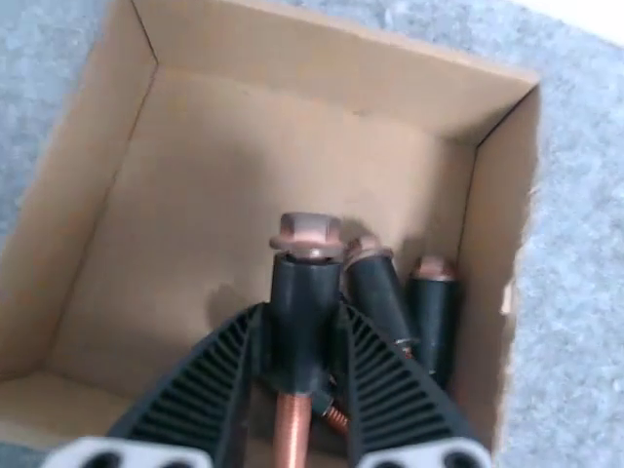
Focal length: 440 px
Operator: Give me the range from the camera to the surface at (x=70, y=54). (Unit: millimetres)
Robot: 200 millimetres
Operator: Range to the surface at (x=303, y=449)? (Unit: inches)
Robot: 4.8 inches
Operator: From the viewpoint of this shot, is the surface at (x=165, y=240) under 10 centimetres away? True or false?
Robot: False
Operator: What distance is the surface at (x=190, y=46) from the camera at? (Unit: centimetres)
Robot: 17.6 centimetres
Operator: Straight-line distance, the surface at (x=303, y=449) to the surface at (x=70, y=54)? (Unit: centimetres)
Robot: 19.5 centimetres
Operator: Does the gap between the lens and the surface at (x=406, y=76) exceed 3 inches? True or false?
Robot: True
